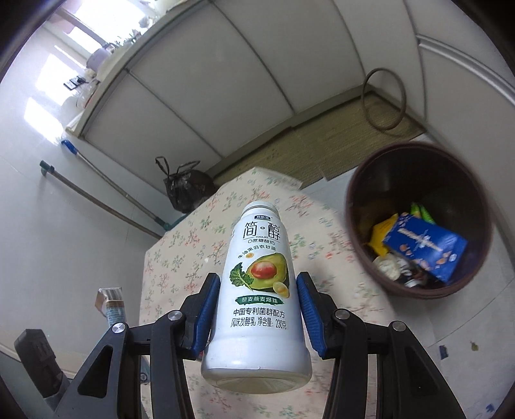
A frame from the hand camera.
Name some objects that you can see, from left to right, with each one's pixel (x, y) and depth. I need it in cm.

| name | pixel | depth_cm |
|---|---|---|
| black plastic bag | [187, 188] | 79.2 |
| brown floor mat | [328, 145] | 71.5 |
| yellow snack wrapper | [379, 231] | 39.9 |
| green wrapper | [415, 211] | 35.6 |
| green wrapper | [426, 216] | 32.8 |

